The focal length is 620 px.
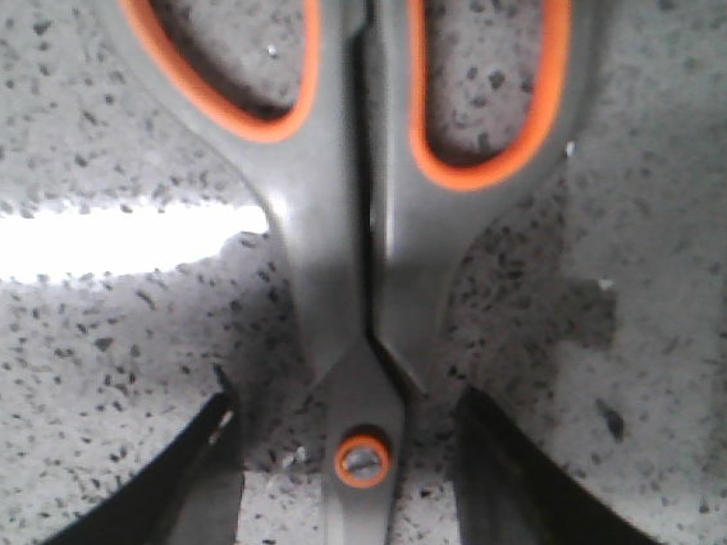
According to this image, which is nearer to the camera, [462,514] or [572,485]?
[572,485]

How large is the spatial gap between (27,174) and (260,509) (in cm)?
8.2

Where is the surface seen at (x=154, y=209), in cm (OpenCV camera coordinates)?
(-3.9, -1.2, 11.7)

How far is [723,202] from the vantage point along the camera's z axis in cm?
11.8

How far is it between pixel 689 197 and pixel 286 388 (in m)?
0.085

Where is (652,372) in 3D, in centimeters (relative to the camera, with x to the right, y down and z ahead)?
(5.7, 2.0, 12.7)

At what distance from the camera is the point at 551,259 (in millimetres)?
120

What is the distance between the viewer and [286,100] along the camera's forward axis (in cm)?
11.2

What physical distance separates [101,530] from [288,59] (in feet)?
0.259

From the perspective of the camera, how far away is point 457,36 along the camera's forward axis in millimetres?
109

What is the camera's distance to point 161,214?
0.118m

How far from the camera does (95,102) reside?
0.369ft

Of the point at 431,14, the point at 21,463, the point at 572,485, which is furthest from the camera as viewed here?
the point at 21,463

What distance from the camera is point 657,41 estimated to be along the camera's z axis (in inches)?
4.34

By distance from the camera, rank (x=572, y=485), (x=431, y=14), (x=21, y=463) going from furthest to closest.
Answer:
(x=21, y=463) > (x=431, y=14) > (x=572, y=485)

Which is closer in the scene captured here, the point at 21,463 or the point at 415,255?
the point at 415,255

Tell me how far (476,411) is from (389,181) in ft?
0.139

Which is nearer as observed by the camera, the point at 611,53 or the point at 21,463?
the point at 611,53

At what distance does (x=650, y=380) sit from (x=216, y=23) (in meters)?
0.107

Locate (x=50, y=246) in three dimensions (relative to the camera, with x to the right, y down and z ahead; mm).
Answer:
(-60, -5, 119)

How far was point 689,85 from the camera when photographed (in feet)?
0.368

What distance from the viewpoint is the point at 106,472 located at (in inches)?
5.21
